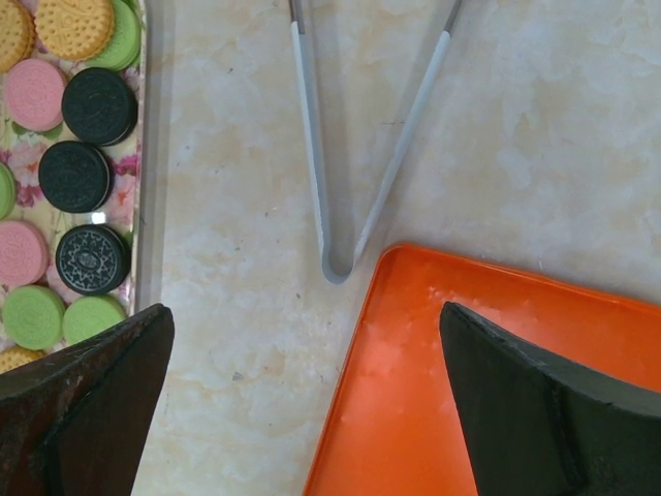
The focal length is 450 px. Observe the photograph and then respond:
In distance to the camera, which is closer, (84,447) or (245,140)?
(84,447)

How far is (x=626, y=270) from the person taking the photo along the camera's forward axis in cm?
25.4

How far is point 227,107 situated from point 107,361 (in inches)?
8.13

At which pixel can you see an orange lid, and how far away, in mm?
[396, 413], 277 mm

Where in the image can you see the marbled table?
(552, 156)

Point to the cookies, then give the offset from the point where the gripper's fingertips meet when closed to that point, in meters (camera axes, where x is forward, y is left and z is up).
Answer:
[74, 177], offset (0.126, 0.153, 0.066)

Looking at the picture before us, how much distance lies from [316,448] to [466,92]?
0.236 metres

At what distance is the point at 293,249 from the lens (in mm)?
273

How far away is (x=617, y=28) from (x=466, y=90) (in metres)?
0.084

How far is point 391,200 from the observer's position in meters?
0.267

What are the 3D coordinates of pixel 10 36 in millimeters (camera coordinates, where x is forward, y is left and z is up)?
(273, 201, 133)

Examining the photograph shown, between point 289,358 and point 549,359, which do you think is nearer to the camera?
point 549,359

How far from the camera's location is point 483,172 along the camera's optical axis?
10.22 inches

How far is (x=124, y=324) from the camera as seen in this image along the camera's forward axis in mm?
117

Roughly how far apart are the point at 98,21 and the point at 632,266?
0.338 meters

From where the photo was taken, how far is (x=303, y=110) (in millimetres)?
261

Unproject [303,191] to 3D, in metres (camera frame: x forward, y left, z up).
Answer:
(0.271, 0.017, 0.034)

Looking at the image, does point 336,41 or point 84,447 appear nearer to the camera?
point 84,447

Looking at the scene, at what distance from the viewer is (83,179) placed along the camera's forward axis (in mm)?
274

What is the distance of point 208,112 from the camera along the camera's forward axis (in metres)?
0.275
